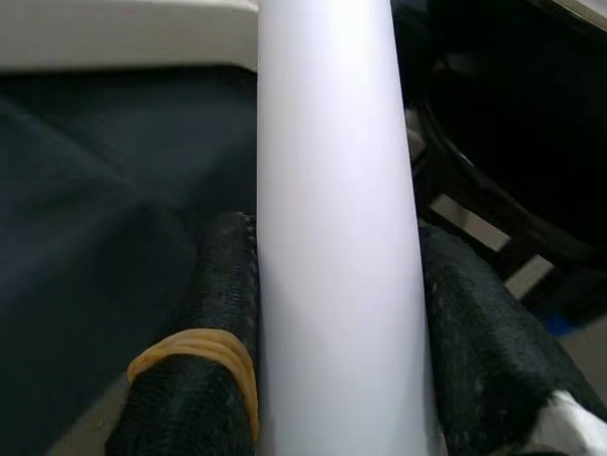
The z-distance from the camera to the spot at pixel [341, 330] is 67 millimeters.
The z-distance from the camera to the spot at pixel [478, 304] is 63 millimeters.
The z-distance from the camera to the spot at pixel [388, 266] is 73 millimeters.
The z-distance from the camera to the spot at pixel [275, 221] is 79 millimeters.
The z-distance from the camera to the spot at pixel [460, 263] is 72 millimeters.
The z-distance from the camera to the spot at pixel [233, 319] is 62 millimeters.
